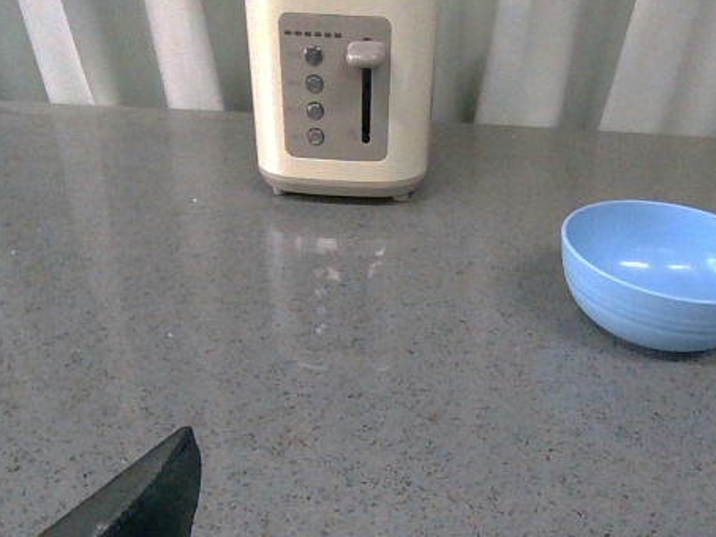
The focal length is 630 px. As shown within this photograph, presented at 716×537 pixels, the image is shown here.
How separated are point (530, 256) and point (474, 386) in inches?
6.71

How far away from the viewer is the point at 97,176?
62.5 cm

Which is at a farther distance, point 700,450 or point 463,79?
point 463,79

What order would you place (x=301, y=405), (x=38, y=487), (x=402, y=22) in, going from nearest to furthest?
(x=38, y=487) < (x=301, y=405) < (x=402, y=22)

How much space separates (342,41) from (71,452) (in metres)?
0.343

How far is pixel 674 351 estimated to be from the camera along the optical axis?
351mm

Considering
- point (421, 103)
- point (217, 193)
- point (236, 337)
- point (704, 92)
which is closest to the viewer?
point (236, 337)

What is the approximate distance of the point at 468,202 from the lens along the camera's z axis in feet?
1.878

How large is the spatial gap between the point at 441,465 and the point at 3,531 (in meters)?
0.189

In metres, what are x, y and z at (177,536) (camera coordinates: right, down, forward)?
(-0.026, 0.039, 0.090)

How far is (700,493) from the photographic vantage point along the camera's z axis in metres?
0.273

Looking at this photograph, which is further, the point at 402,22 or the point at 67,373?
the point at 402,22

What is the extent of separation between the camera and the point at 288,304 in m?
0.420

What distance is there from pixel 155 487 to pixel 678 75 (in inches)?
32.87

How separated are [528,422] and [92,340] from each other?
10.13 inches

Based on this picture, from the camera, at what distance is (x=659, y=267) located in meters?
0.426

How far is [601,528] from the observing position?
0.844ft

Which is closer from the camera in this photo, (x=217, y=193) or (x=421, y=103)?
(x=421, y=103)

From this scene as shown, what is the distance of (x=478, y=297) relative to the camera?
1.397 ft

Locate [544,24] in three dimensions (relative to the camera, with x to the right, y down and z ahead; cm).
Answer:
(21.7, -28.2, 73.8)

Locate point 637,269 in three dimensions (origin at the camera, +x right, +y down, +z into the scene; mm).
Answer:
(195, 0, 428)

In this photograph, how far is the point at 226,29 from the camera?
78.9 cm

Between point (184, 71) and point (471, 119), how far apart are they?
361 millimetres
